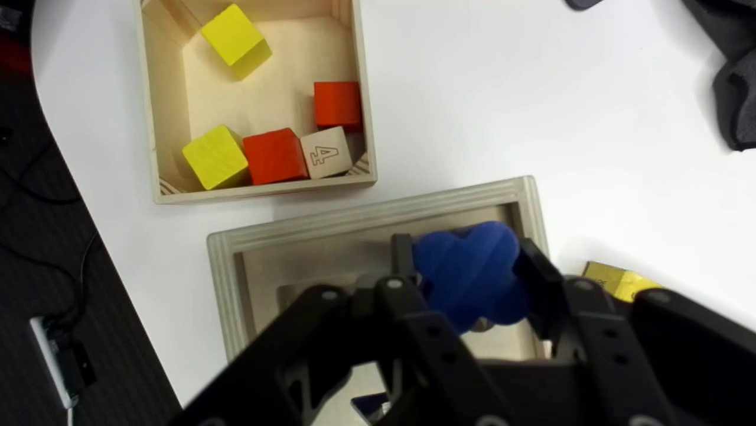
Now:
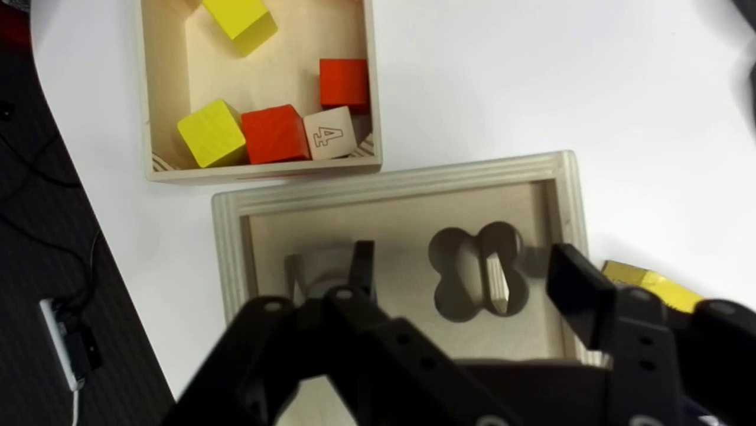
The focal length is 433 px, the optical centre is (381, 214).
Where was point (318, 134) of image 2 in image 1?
[314, 153]
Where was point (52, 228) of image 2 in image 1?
[41, 245]
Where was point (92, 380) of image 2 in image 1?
[86, 397]
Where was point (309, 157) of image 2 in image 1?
[308, 176]
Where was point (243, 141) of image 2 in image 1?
[246, 163]
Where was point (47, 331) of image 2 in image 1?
[38, 349]
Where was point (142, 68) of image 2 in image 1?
[146, 98]
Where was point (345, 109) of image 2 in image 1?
[339, 129]
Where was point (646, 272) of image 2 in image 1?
[624, 272]
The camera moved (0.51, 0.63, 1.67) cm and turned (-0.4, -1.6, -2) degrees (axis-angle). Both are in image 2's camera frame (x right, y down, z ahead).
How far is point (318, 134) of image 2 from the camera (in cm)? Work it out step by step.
In image 1: (314, 153)
Lens distortion: small
With the camera's turn undone = (314, 153) rotated by (0.4, 1.6, 2) degrees = (328, 148)
Shift in y = 148 - 134 = 14 px
Pixels from centre = 148 - 214 = -66 px
Depth = (focal length * move down - pixels from centre * move ahead) / shift = (433 * 0.63 - (-66) * 1.67) / 14 = (272.79 - (-110.22)) / 14 = 383.01 / 14 = 27.4 cm
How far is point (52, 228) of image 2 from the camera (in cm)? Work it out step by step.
In image 1: (41, 245)
Lens distortion: small
With the camera's turn undone = (41, 245) rotated by (0.4, 1.6, 2) degrees = (59, 230)
Shift in x = 59 - 52 = 7 px, too small to triangulate
Depth by eye ~ 105.2 cm
